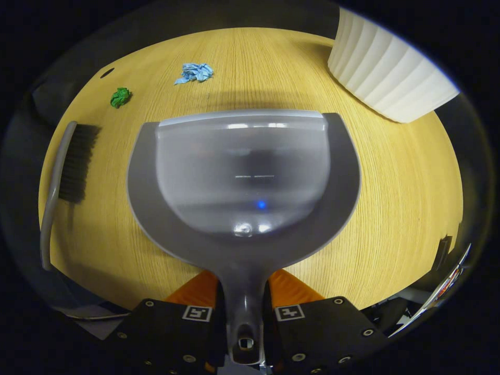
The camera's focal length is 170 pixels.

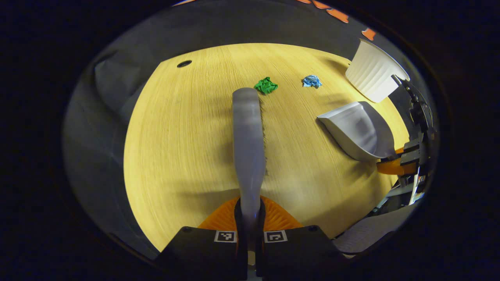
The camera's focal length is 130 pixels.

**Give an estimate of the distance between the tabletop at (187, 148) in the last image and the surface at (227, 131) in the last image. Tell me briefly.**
I'd say 7.4 cm.

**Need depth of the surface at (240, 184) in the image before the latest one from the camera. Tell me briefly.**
I'd say 15.8 cm.

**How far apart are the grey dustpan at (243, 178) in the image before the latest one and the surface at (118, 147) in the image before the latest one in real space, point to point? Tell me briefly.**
Approximately 17.6 cm.

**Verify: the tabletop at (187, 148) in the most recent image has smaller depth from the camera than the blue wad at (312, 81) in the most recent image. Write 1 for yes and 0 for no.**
1

